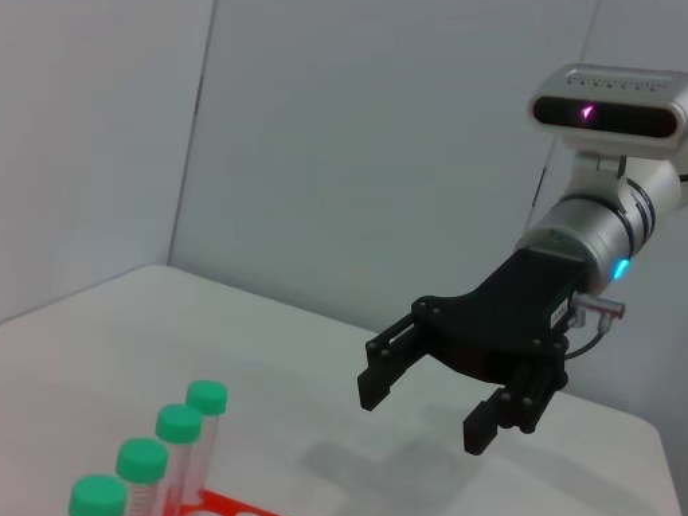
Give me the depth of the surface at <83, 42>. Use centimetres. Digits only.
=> 67.5
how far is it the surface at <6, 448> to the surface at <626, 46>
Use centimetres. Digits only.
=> 66.4
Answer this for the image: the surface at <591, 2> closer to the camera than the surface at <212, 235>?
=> Yes.
